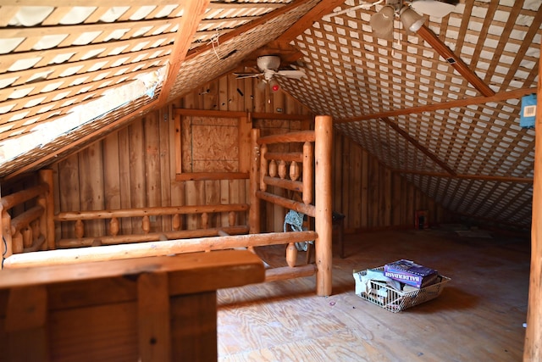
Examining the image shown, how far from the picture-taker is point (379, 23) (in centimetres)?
222

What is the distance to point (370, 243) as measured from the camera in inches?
205

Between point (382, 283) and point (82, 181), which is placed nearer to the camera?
point (382, 283)

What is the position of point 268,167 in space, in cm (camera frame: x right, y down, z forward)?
(-3, -18, 445)

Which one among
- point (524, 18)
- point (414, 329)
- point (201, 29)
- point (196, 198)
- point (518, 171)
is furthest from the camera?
point (196, 198)

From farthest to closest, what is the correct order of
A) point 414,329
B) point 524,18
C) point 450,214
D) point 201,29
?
point 450,214 → point 414,329 → point 524,18 → point 201,29

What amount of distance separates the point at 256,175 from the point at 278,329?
2.36 meters

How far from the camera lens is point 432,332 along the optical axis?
2541 mm

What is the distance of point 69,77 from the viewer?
1.40 metres

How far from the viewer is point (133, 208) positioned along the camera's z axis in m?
4.50

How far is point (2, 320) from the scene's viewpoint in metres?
0.61

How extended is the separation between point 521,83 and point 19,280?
3.32 meters

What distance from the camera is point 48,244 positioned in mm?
3834

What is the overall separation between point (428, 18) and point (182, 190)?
11.8 ft

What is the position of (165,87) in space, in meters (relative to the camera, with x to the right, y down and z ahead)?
(-0.80, -0.71, 2.62)

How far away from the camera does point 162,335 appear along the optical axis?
66cm

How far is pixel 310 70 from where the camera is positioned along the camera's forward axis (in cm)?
436

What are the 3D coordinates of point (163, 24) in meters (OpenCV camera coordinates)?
(-0.42, -0.60, 1.32)

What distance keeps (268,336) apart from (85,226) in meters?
3.06

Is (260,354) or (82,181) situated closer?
(260,354)

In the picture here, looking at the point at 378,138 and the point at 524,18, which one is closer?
the point at 524,18

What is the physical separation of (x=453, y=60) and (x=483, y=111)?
0.80 metres

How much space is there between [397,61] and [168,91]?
2.12 meters
